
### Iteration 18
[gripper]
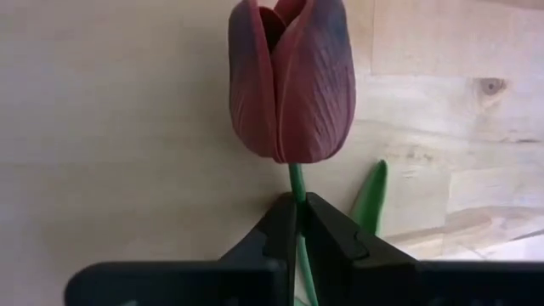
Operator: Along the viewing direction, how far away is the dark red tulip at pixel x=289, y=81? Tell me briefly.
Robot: About 7.8 centimeters from the camera.
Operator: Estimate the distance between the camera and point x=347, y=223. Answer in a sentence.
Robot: That's 7.6 centimeters.

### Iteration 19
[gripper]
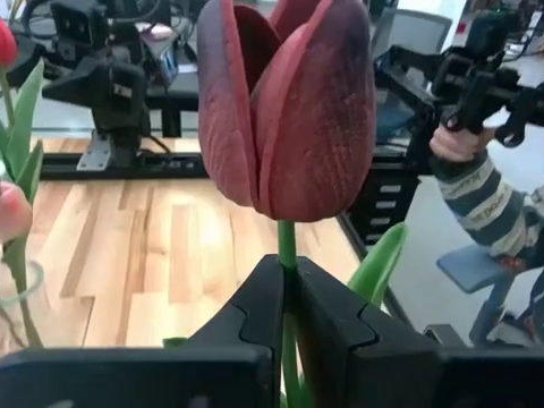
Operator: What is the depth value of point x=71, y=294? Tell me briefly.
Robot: About 47.7 centimeters.
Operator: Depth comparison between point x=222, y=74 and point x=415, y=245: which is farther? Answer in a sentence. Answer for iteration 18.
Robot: The farther one is point x=415, y=245.
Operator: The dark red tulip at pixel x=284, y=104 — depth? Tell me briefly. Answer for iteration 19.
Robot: Estimated at 7.9 centimeters.
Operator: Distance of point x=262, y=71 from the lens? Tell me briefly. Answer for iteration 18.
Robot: 7.9 centimeters, roughly.
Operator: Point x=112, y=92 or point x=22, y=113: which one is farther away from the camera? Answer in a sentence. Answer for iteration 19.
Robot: The farther one is point x=112, y=92.
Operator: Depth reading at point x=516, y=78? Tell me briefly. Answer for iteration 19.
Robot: About 55.2 centimeters.
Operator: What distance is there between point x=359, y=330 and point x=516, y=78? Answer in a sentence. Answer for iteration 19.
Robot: That's roughly 63.0 centimeters.
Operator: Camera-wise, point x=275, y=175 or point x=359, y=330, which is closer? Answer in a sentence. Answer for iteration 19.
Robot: Point x=359, y=330 is in front.
